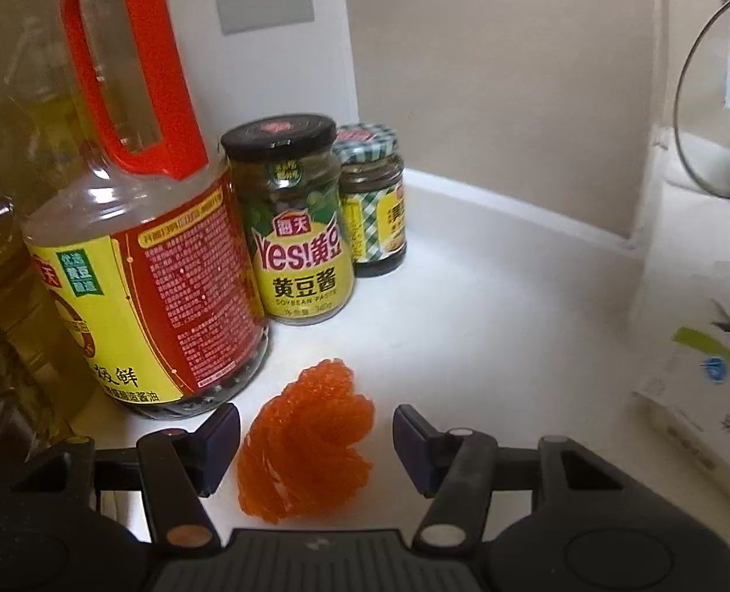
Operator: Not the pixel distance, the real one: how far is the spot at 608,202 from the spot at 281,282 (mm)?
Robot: 210 mm
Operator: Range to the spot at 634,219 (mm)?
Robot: 229 mm
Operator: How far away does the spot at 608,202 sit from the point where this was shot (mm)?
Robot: 237 mm
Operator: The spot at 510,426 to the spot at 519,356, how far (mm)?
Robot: 52 mm
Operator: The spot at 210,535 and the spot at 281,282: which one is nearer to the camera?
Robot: the spot at 210,535
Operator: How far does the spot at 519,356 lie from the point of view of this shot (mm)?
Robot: 247 mm
